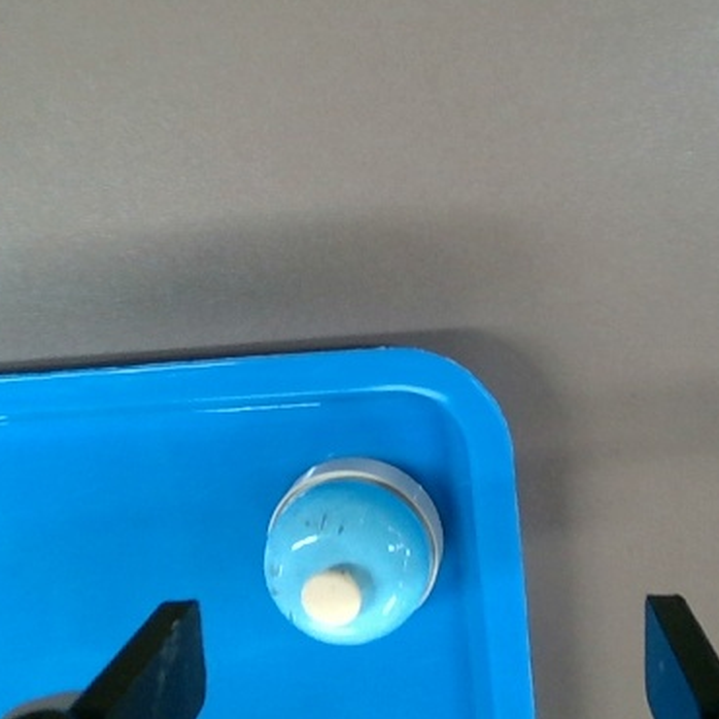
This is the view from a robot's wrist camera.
[INFO] fingertips to the tray @ (x=30, y=510): 8.3 in
